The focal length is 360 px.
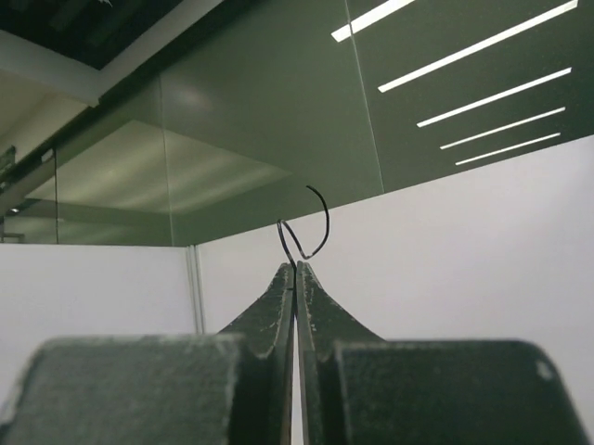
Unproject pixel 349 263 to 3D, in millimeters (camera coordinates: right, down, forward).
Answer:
(129, 91, 910)

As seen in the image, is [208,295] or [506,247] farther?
[208,295]

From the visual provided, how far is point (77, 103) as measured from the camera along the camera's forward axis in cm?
200.8

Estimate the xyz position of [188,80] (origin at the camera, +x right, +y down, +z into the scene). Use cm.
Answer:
(-49.1, -66.3, 161.9)

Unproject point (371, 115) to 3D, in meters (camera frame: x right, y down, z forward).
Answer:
(0.214, -0.327, 1.052)

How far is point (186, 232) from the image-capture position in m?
1.580

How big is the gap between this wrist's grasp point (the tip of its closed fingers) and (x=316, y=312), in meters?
0.057

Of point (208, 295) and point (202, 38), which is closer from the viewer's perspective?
point (208, 295)

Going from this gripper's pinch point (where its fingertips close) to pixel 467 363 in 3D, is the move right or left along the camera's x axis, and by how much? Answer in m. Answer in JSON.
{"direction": "right", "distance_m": 0.016}

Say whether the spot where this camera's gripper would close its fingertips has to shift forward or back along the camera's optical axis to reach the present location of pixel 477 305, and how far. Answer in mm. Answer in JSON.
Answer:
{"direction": "forward", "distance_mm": 592}

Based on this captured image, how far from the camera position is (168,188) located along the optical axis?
167.0 centimetres

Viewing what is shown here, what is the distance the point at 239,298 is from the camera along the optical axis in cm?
109.7

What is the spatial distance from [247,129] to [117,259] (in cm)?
68.1

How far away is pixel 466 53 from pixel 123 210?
1677 mm

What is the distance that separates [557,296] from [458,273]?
0.176 metres

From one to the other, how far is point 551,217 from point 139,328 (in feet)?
3.468

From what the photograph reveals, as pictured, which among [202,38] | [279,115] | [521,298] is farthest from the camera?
[202,38]

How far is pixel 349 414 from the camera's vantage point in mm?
30

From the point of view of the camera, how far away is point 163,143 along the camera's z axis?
1.706 metres

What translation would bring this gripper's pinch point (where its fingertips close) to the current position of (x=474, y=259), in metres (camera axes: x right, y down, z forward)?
(0.369, 0.048, 0.600)

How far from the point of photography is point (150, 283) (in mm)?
1082

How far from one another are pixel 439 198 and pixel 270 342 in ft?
2.606

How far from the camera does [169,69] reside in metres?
1.696

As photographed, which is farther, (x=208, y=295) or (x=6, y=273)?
(x=208, y=295)

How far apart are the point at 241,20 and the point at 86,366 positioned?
1654 mm

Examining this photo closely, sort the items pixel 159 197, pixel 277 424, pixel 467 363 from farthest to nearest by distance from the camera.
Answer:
pixel 159 197 > pixel 277 424 > pixel 467 363

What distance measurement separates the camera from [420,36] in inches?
38.06
